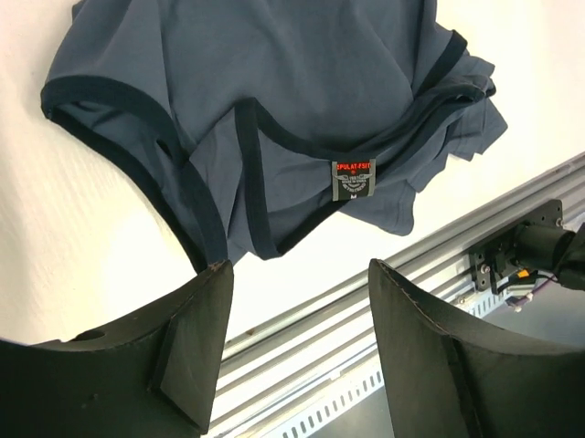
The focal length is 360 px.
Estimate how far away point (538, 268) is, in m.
0.474
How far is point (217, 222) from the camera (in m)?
0.259
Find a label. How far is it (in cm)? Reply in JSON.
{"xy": [354, 177], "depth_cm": 33.2}
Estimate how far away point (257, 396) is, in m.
0.369
